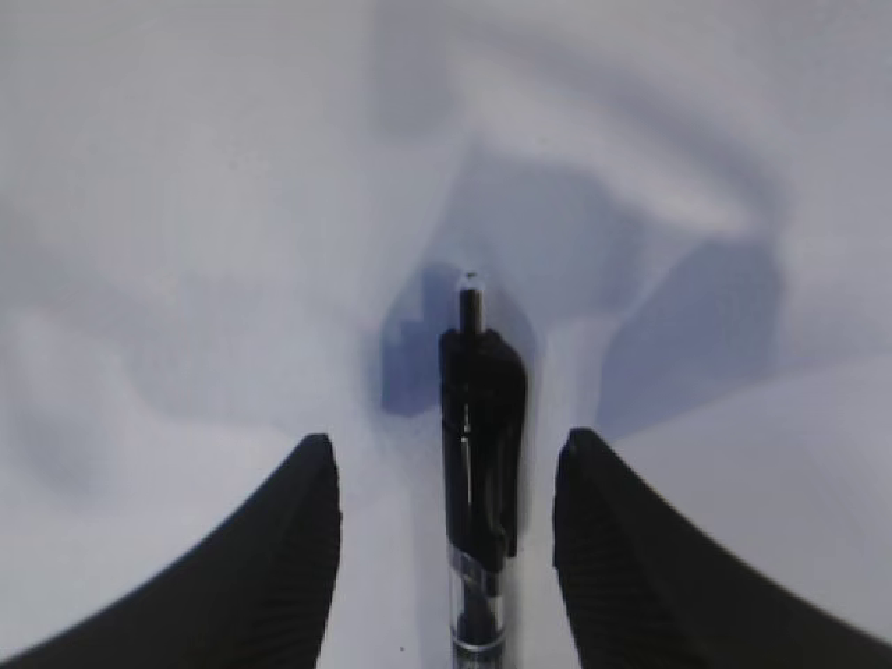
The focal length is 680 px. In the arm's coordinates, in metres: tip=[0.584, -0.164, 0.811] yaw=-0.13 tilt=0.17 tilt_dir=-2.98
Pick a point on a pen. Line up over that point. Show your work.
Pen: at (481, 370)
Where the gripper would land: (445, 434)
Gap right in the picture ≈ 0.006 m
Gap up in the picture ≈ 0.013 m
Picture right, in the arm's axes = (cos(yaw), sin(yaw)) = (cos(-0.13), sin(-0.13)) = (0.992, -0.130)
Picture up, in the arm's axes = (-sin(yaw), cos(yaw)) = (0.130, 0.992)
Move = gap right * picture right + gap up * picture up = 0.006 * (0.992, -0.130) + 0.013 * (0.130, 0.992) = (0.008, 0.012) m
Goal = tip + move = (0.584, -0.164) + (0.008, 0.012) = (0.592, -0.152) m
Length of the move = sqrt(0.008^2 + 0.012^2) = 0.014 m
Lined up already (within 0.02 m)? 0.014 < 0.02, so yes
